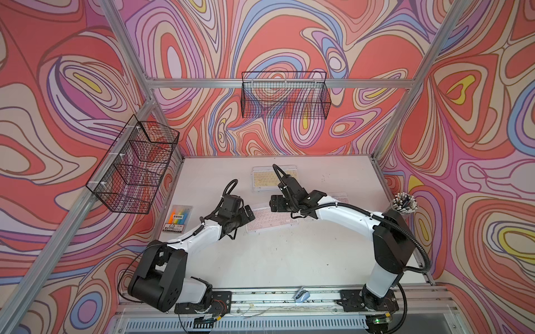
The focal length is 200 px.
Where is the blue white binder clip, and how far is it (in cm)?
(302, 295), 74.9 cm
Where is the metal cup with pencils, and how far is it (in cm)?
(406, 202), 84.6 cm
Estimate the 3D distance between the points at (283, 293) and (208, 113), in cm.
89.4
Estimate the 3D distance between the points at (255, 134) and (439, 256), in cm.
99.9
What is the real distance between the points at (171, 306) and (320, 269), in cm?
58.3
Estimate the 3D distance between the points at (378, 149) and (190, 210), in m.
1.101
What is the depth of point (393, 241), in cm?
46.1
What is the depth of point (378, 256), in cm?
49.1
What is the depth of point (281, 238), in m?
0.912
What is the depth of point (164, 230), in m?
0.917
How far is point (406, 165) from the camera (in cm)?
98.9
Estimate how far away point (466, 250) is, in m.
0.691
